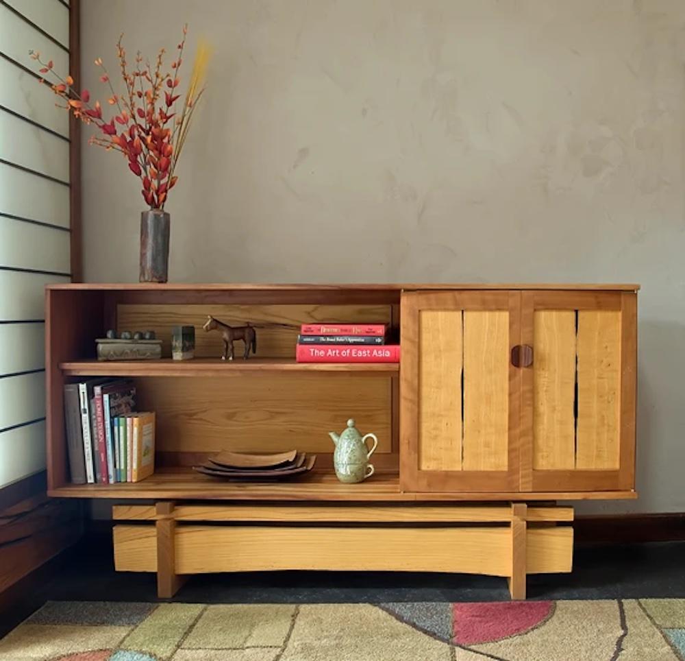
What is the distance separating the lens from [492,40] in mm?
2379

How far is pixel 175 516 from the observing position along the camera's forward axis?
199 centimetres

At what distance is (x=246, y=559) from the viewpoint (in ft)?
6.56

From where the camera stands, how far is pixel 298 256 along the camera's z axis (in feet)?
7.88

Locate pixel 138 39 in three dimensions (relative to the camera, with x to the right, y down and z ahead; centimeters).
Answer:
(-73, -104, 238)

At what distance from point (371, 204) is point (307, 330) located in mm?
585

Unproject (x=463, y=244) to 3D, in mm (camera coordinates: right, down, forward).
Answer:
(433, -308, 2393)

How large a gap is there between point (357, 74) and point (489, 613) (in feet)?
5.97

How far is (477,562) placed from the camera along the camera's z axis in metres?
1.98

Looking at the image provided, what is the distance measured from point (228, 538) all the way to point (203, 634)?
1.01ft

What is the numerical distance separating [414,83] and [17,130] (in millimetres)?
1323

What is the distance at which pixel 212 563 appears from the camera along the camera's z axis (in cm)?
200

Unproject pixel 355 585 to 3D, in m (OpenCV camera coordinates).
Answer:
(0.04, 0.79, 2.07)

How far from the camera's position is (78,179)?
2.38 m

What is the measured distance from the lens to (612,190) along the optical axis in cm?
239

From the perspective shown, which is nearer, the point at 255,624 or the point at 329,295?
the point at 255,624

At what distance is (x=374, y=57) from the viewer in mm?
2383

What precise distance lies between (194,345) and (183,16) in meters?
1.18

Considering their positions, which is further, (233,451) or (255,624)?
(233,451)

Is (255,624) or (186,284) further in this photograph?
(186,284)

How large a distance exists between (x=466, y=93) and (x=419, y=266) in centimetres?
64
